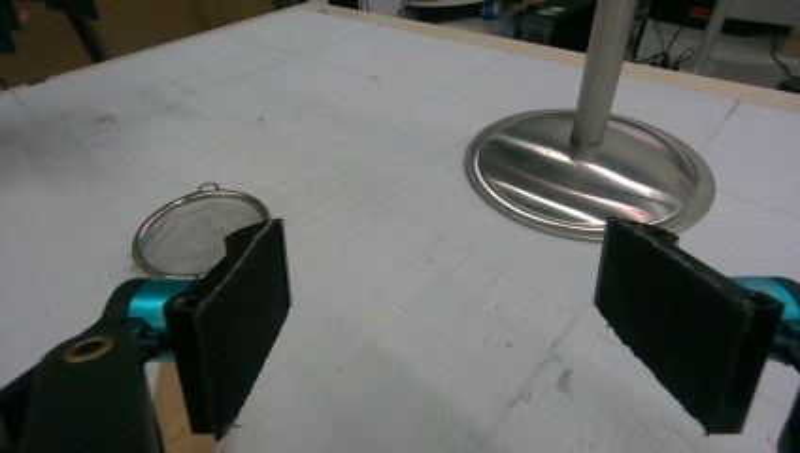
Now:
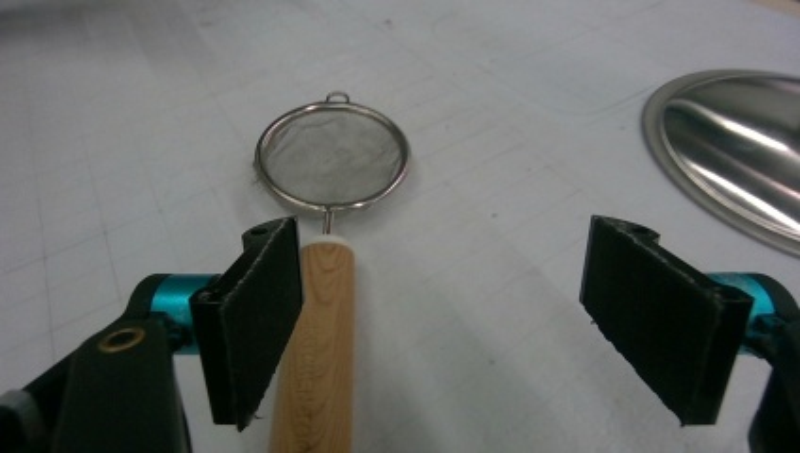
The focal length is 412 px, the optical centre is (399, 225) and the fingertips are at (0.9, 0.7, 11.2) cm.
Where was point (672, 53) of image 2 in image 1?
[489, 105]
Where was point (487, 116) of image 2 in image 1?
[341, 179]
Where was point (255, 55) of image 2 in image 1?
[142, 165]
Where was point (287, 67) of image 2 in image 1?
[171, 169]
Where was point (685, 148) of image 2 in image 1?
[495, 173]
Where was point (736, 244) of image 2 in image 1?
[534, 238]
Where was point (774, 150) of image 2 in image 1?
[559, 162]
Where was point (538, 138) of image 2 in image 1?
[382, 189]
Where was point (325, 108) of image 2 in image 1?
[193, 198]
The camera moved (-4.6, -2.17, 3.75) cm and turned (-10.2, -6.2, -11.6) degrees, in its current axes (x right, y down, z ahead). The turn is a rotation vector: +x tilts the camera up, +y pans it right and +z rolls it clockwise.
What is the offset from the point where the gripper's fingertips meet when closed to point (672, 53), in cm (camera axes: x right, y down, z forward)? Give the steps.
Same point in image 1: (489, 105)
Lens distortion: small
Without the rotation = (489, 105) rotated by (10.2, 6.2, 11.6) degrees = (578, 43)
Disparity in x = 578 − 672 = -94 px
Pixels from centre = 578 − 399 = 179 px
Depth = (focal length × move right − pixels from centre × move ahead) / disparity = (412 × (-4.6) − 179 × 3.75) / (-94) = (-1895.2 − 671.25) / (-94) = -2566.45 / (-94) = 27.3 cm
Right of the camera ≈ 18.3 cm
Down from the camera ≈ -11.6 cm
From the fingertips = (right, down, depth) − fingertips = (18.3, -11.6, 27.3) − (0.9, 0.7, 11.2) = (17.4, -12.3, 16.1) cm
If I closed now, would that point be between the fingertips? no
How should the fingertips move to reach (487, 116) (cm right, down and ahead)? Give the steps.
Same point in image 1: (341, 179)
Lens distortion: small
Without the rotation = (341, 179) rotated by (10.2, 6.2, 11.6) degrees = (403, 97)
Disparity in x = 403 − 487 = -84 px
Pixels from centre = 403 − 399 = 4 px
Depth = (focal length × move right − pixels from centre × move ahead) / disparity = (412 × (-4.6) − 4 × 3.75) / (-84) = (-1895.2 − 15) / (-84) = -1910.2 / (-84) = 22.7 cm
Right of the camera = (x − centre x) × depth / focal length = (487 − 399) × 22.7 / 412 = 4.8 cm
Down from the camera = (y − centre y) × depth / focal length = (116 − 225) × 22.7 / 412 = -6.0 cm
From the fingertips = (right, down, depth) − fingertips = (4.8, -6.0, 22.7) − (0.9, 0.7, 11.2) = (3.9, -6.7, 11.5) cm
If I closed now, would that point be between the fingertips? no
